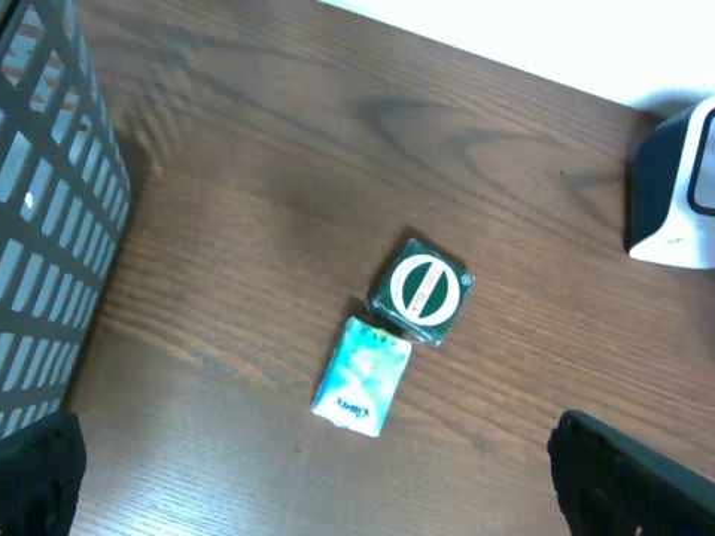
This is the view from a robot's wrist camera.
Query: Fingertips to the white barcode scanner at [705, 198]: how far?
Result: 423 mm
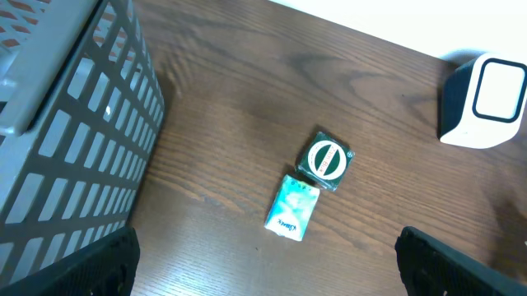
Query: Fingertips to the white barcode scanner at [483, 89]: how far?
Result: 428 mm
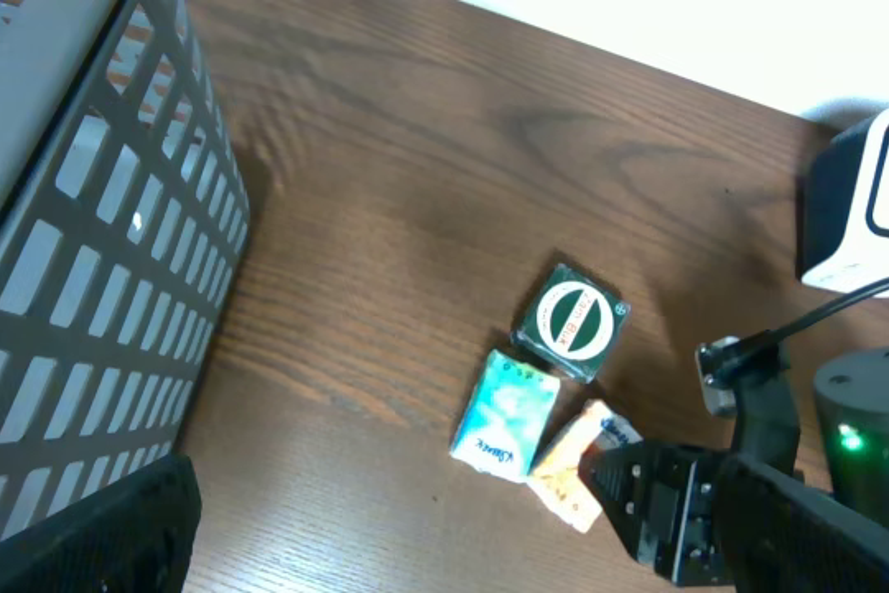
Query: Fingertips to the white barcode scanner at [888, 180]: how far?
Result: 428 mm
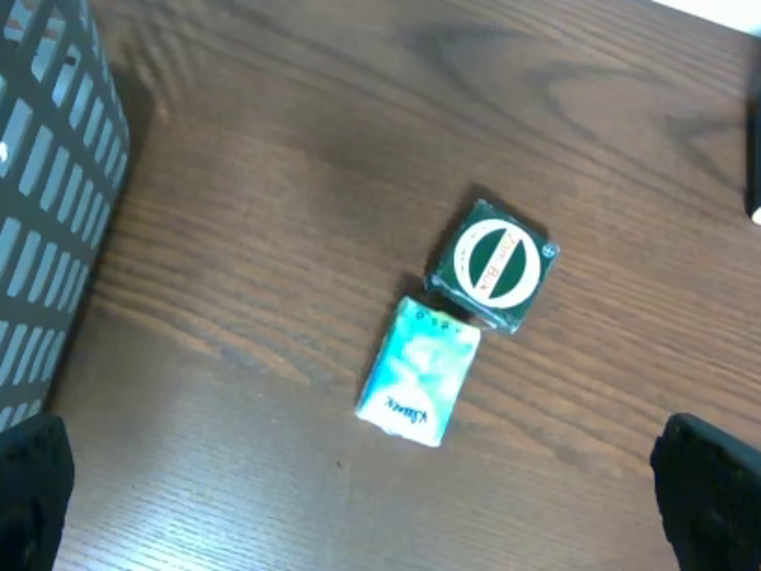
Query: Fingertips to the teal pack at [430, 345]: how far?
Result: 265 mm
